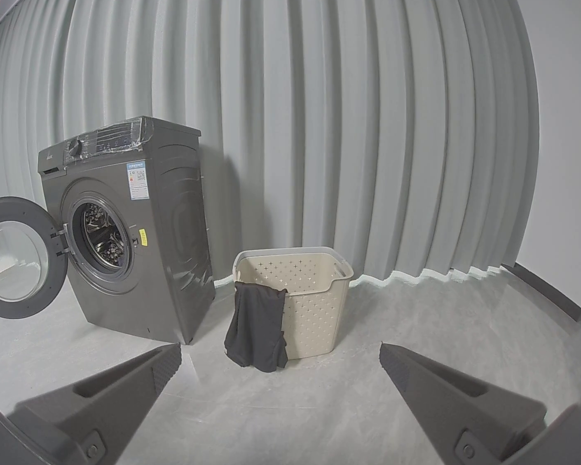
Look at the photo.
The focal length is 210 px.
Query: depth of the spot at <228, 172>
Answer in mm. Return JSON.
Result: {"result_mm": 1080}
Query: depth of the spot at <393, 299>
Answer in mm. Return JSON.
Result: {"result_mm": 1088}
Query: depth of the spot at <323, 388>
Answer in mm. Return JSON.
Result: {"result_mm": 613}
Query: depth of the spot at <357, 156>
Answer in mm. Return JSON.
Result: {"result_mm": 1036}
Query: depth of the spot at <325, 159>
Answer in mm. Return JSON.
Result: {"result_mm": 1019}
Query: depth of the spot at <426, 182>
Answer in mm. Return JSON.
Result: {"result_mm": 1078}
